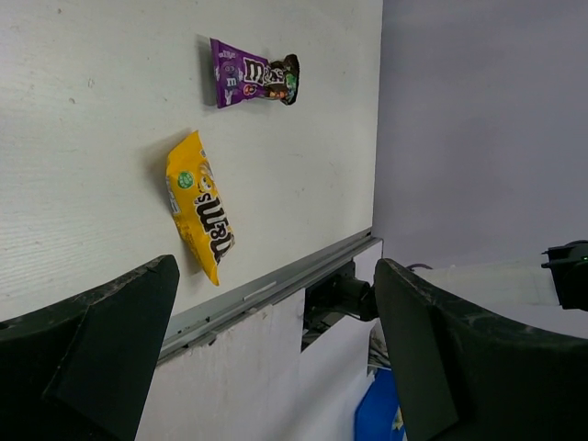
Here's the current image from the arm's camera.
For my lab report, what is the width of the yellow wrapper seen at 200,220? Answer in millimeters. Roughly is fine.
around 44 mm
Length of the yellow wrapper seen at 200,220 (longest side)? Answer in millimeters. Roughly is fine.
around 118 mm
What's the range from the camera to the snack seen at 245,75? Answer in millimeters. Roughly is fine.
around 358 mm
